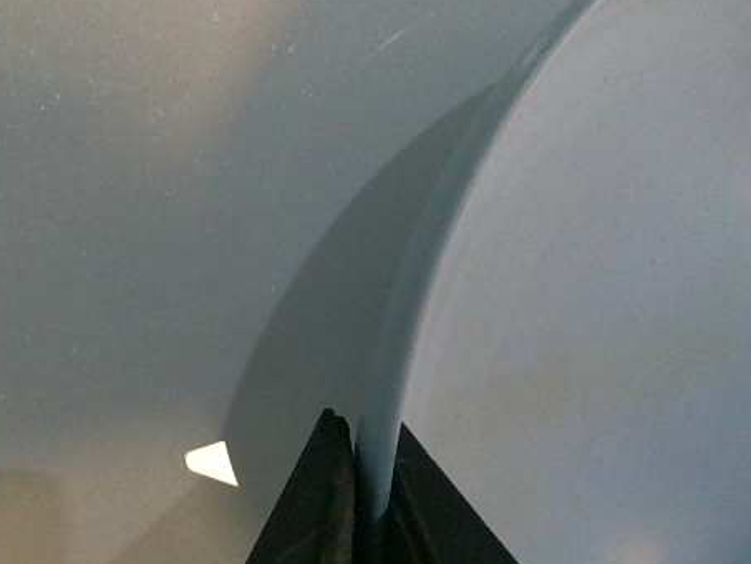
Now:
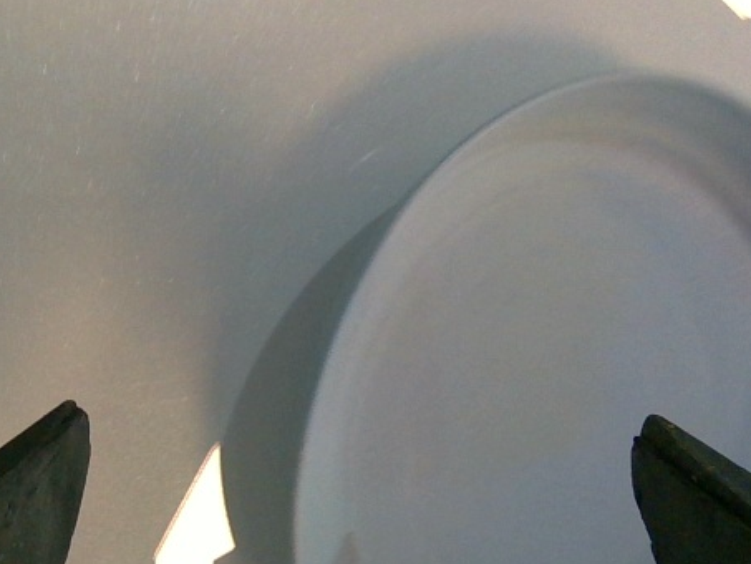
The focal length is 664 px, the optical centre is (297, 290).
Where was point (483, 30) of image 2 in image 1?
out of view
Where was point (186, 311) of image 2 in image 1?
[204, 188]
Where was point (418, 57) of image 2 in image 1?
out of view
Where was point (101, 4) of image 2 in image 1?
out of view
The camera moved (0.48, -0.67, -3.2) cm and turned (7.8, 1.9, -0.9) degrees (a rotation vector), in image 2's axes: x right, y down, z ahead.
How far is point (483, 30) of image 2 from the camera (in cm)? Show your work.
Match in image 1: out of view, so can't triangulate
Depth ≈ 17.2 cm
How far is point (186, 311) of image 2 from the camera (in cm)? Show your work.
Match in image 1: (204, 188)
Lens distortion: small
With the camera's turn undone = (204, 188) rotated by (-7.8, -1.9, 0.9) degrees = (184, 277)
Parallax in y = 277 - 311 = -34 px
Pixels from centre = 277 - 290 = -13 px
Depth = (focal length · move down - pixels from centre · move ahead) / parallax = (664 · (-0.67) - (-13) · (-3.2)) / (-34) = (-444.88 - 41.6) / (-34) = -486.48 / (-34) = 14.3 cm
